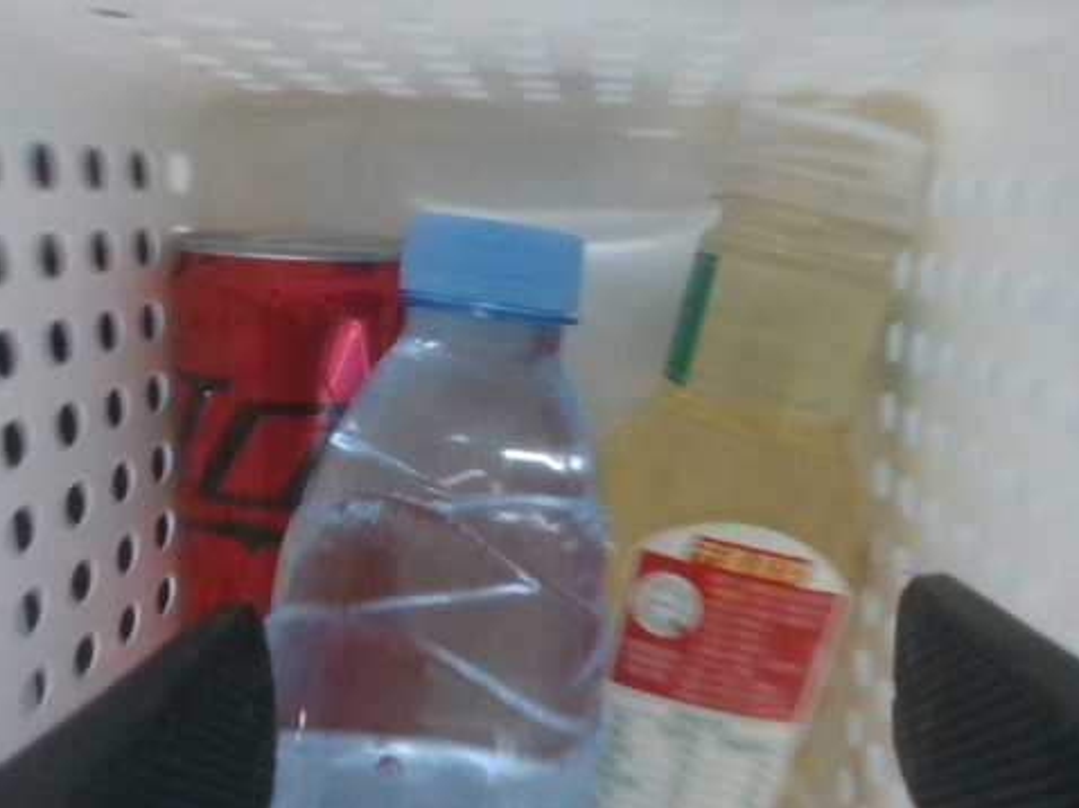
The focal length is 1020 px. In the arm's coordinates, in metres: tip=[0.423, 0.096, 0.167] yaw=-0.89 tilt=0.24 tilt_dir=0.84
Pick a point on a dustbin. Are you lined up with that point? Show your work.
Dustbin: pixel (19, 339)
Going straight down, the gripper lands at: (598, 541)
Gap right in the image ~ -0.109 m
Gap up in the image ~ 0.037 m
Image right, in the arm's axes = (cos(yaw), sin(yaw)) = (cos(-0.89), sin(-0.89)) = (0.629, -0.777)
Image up, in the arm's axes = (-sin(yaw), cos(yaw)) = (0.777, 0.629)
Move = gap right * image right + gap up * image up = -0.109 * (0.629, -0.777) + 0.037 * (0.777, 0.629) = (-0.040, 0.108) m
Goal = tip + move = (0.423, 0.096) + (-0.040, 0.108) = (0.383, 0.204) m
Length of the move = sqrt((-0.040)**2 + 0.108**2) = 0.115 m
Lined up (within 0.02 m)? 0.115 >= 0.02, so no
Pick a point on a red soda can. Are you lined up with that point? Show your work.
Red soda can: pixel (256, 387)
Going straight down, the gripper lands at: (598, 541)
Gap right in the image ~ -0.076 m
Gap up in the image ~ 0.023 m
Image right, in the arm's axes = (cos(yaw), sin(yaw)) = (cos(-0.89), sin(-0.89)) = (0.629, -0.777)
Image up, in the arm's axes = (-sin(yaw), cos(yaw)) = (0.777, 0.629)
Move = gap right * image right + gap up * image up = -0.076 * (0.629, -0.777) + 0.023 * (0.777, 0.629) = (-0.030, 0.074) m
Goal = tip + move = (0.423, 0.096) + (-0.030, 0.074) = (0.393, 0.170) m
Length of the move = sqrt((-0.030)**2 + 0.074**2) = 0.080 m
Lined up (within 0.02 m)? 0.080 >= 0.02, so no
